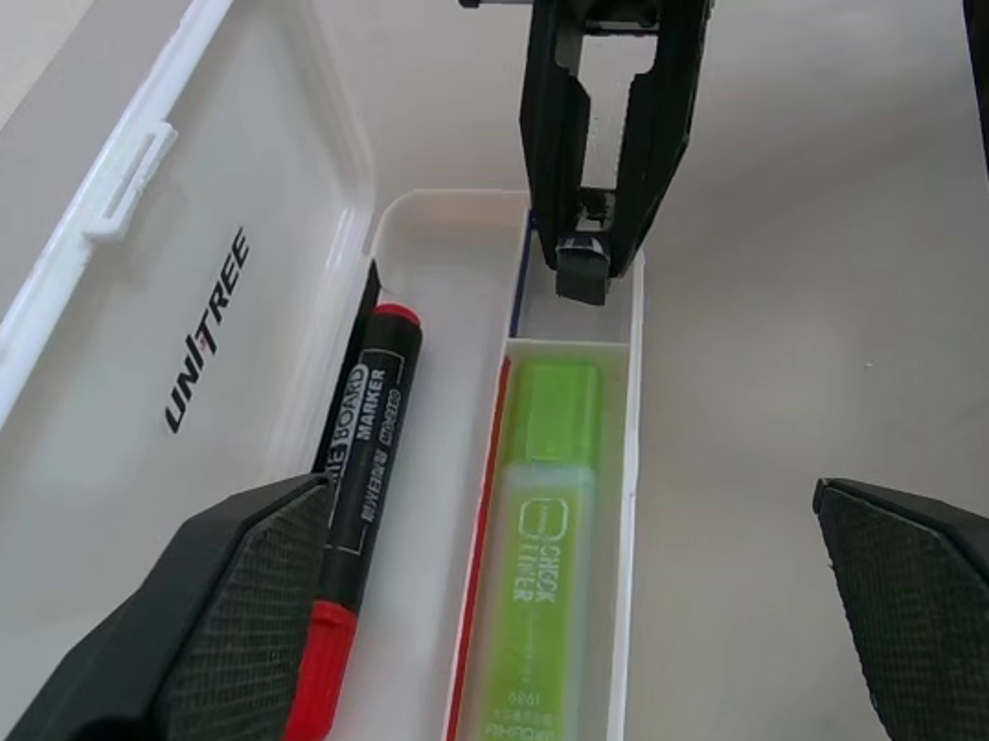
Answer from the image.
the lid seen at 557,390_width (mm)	23
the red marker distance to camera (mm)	189
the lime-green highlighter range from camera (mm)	182
